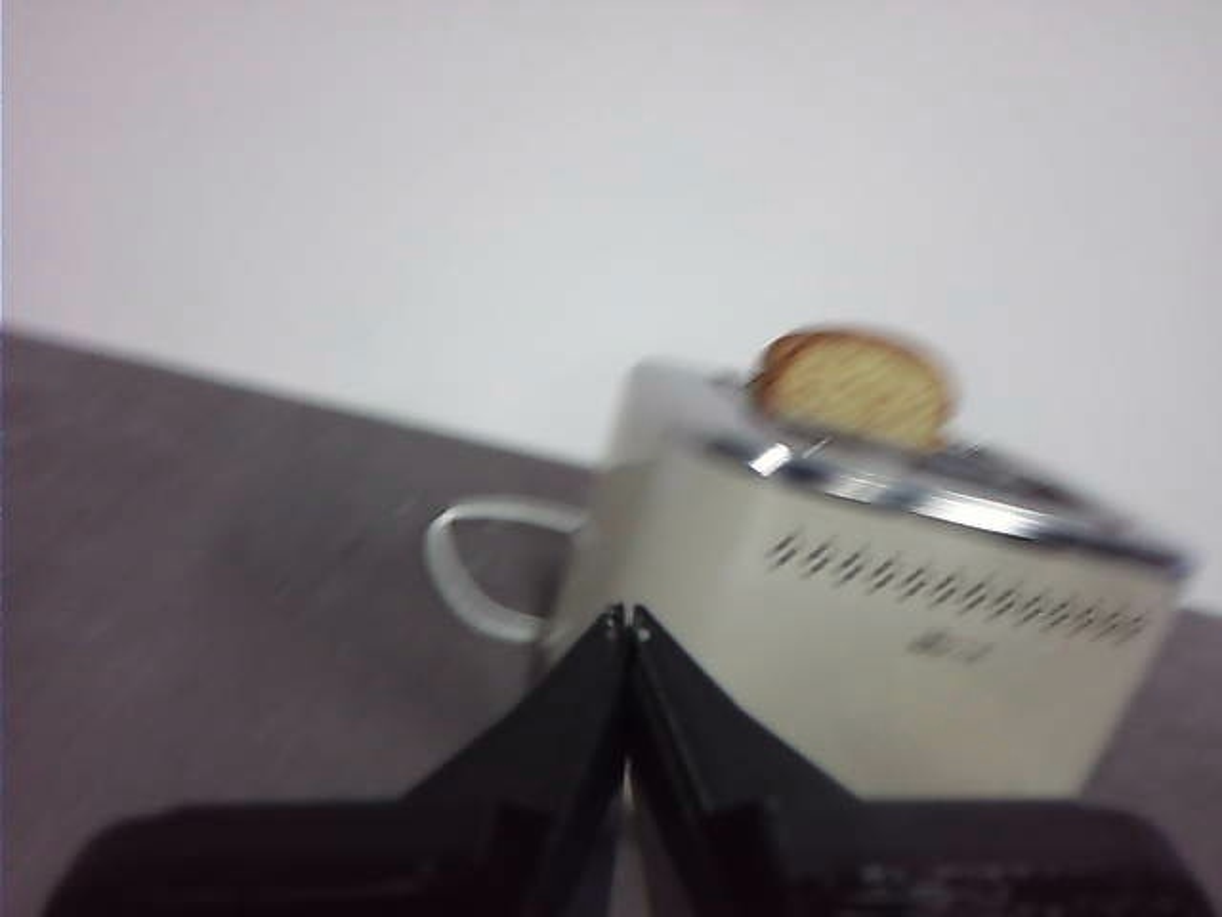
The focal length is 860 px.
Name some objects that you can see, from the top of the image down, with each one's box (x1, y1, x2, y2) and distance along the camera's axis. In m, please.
1. toasted bread slice: [752, 331, 953, 451], 0.412 m
2. white toaster: [542, 363, 1186, 799], 0.337 m

